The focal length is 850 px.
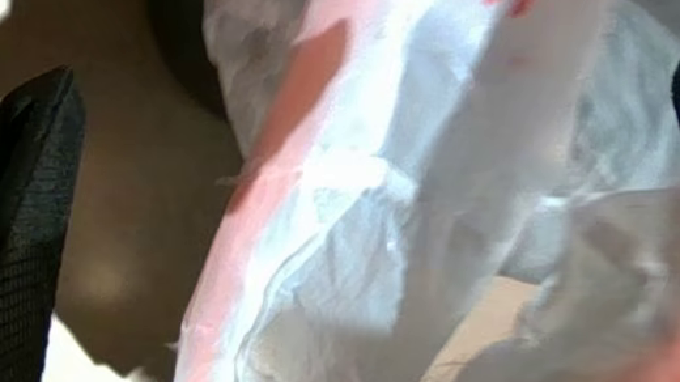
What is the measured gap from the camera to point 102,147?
0.551 meters

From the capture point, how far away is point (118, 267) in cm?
56.5

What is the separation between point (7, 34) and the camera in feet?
1.702

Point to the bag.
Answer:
[498, 101]

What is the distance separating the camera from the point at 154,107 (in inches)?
22.06
